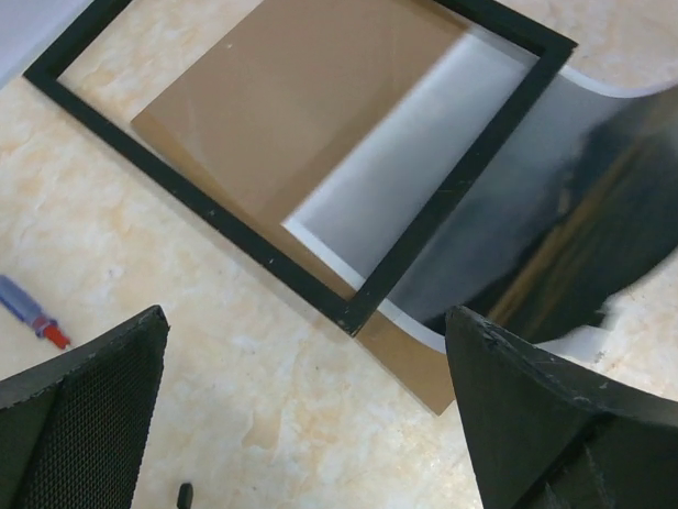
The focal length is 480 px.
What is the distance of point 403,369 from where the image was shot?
0.403 metres

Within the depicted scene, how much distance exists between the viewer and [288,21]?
1.639ft

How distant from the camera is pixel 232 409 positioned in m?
0.402

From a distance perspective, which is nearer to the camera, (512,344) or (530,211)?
(512,344)

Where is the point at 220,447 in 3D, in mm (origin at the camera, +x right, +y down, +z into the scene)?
(-101, 164, 394)

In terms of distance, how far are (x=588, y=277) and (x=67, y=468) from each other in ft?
1.404

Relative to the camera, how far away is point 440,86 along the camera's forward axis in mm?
473

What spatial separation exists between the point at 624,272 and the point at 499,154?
147mm

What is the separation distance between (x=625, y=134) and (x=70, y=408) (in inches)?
19.81

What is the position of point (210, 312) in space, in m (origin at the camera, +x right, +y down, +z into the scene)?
(-0.117, 0.053, 0.424)

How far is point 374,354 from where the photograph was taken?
0.407 metres

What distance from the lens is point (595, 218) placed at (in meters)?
0.433

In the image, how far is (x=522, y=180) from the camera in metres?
0.444

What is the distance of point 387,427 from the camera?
1.295ft

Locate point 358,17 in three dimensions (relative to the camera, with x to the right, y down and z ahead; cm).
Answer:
(2.0, -24.8, 49.8)

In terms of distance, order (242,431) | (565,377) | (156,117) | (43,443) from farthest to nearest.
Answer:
(156,117) → (242,431) → (565,377) → (43,443)

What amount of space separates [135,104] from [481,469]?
0.486 metres

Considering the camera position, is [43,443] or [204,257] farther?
[204,257]

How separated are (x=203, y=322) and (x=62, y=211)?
0.621 feet

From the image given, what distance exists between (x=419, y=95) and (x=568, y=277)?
0.716ft

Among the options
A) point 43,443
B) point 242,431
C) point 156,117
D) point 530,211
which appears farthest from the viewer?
point 156,117

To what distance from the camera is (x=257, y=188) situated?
0.451 meters

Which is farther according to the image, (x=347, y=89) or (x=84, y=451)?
(x=347, y=89)
